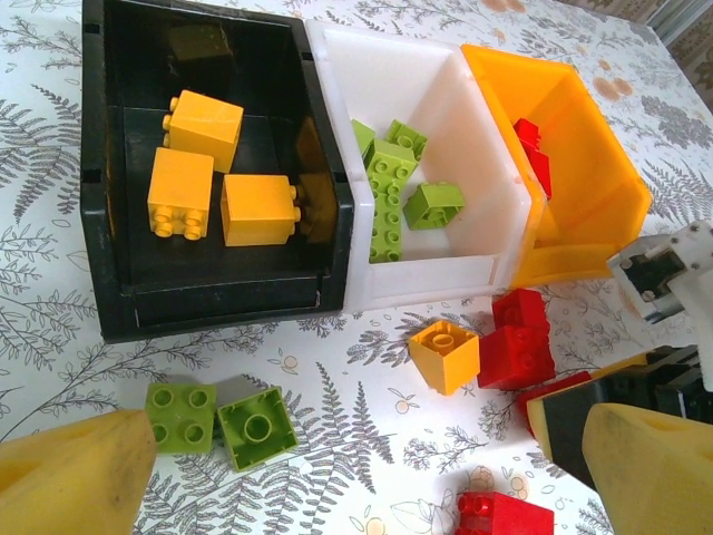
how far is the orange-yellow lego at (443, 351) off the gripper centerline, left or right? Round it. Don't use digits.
Five centimetres to the right.
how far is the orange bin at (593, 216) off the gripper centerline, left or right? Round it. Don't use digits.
Nineteen centimetres to the right.
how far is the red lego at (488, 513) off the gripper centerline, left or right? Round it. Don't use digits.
Seven centimetres to the right.
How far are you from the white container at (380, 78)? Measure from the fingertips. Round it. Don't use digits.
Twenty-eight centimetres.
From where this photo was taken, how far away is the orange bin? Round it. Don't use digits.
Thirty-six centimetres.
